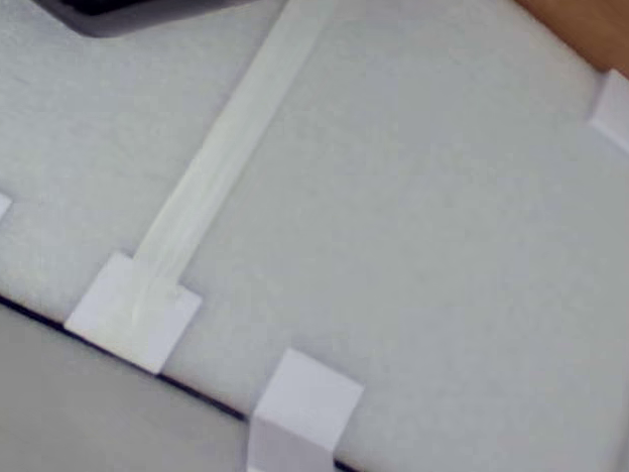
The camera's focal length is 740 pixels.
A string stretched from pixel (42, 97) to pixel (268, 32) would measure 17.0 centimeters.
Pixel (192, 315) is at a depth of 57.0 centimeters.
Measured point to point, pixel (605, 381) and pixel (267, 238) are 35.8 centimeters apart.
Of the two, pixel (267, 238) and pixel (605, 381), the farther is pixel (605, 381).
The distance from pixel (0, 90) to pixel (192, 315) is 19.5 centimeters.
